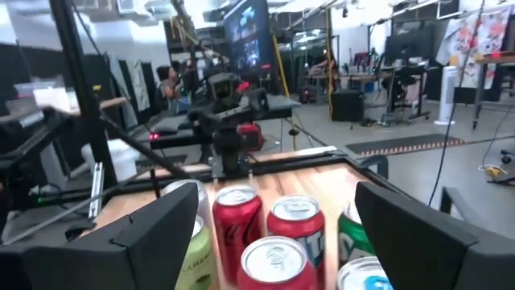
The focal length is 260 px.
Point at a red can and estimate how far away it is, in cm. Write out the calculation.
Pixel: (276, 268)
Edges: (241, 263), (310, 263)
Span in pixels = 310 - 241 = 69 px
Real span: about 5.5 cm
Depth = focal length * real span / span in pixels = 260 * 5.5 / 69 = 20.7 cm
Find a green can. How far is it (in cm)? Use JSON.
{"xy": [199, 274], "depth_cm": 26.0}
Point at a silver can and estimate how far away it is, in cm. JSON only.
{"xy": [362, 275], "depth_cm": 17.3}
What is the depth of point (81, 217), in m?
0.676
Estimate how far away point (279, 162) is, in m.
0.851
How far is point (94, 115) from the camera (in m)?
0.699
